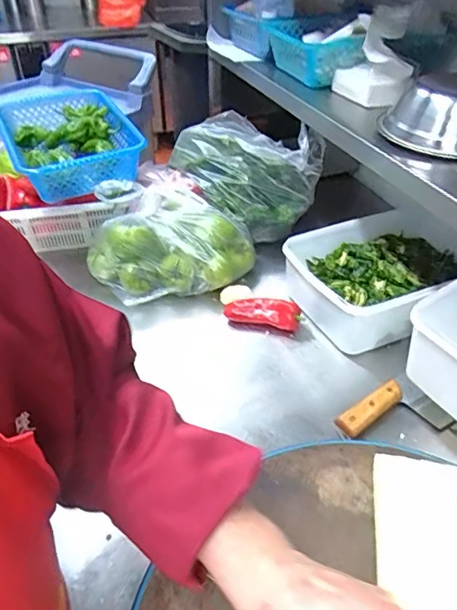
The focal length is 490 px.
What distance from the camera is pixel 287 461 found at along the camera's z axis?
51.3 centimetres

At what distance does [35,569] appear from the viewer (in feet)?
0.793

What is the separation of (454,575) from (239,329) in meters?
0.470

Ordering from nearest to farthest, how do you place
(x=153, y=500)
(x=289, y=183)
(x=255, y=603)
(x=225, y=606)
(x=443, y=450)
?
(x=255, y=603) < (x=153, y=500) < (x=225, y=606) < (x=443, y=450) < (x=289, y=183)

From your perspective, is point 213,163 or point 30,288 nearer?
point 30,288

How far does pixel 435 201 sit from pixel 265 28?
0.625 m

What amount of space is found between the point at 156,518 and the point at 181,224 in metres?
0.631

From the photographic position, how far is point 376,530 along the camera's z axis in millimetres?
452

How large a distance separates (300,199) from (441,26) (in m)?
0.540

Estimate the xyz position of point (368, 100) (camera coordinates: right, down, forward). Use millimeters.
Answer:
(236, -344, 824)

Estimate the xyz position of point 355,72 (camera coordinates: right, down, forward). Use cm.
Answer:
(21.6, -39.8, 83.8)

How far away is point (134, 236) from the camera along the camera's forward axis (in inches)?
32.03

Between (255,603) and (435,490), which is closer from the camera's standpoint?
(255,603)

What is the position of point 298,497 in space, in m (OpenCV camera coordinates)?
(0.069, 0.190, 0.483)

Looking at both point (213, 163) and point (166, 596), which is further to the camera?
point (213, 163)

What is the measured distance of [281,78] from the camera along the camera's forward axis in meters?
0.990

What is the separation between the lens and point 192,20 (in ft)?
6.778

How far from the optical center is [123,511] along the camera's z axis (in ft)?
1.032

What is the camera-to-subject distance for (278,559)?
10.75 inches

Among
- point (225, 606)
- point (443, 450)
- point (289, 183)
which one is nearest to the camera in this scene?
point (225, 606)

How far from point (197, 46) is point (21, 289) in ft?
5.211

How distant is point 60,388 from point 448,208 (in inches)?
17.91

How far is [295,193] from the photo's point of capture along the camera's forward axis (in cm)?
96.4
